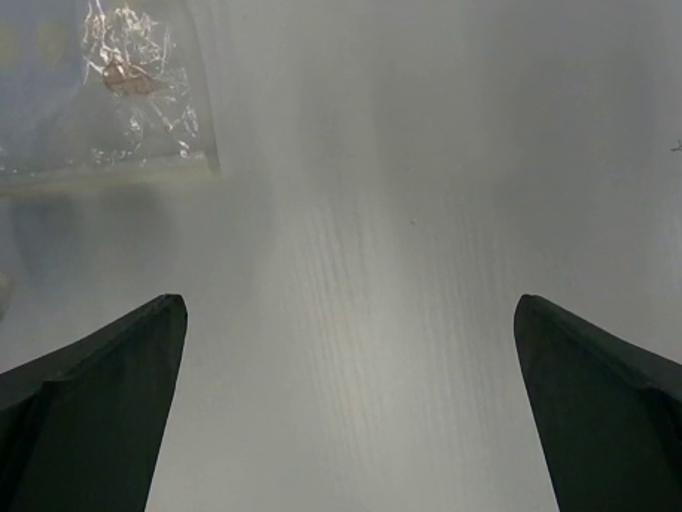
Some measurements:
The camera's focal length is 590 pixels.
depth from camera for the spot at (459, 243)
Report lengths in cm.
27.5

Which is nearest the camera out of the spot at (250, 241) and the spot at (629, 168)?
spot at (629, 168)

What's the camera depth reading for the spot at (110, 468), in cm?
10.8

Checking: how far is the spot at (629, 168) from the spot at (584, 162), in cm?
1.8

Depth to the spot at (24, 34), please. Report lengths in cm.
33.9

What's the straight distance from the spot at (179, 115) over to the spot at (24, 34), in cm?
11.6

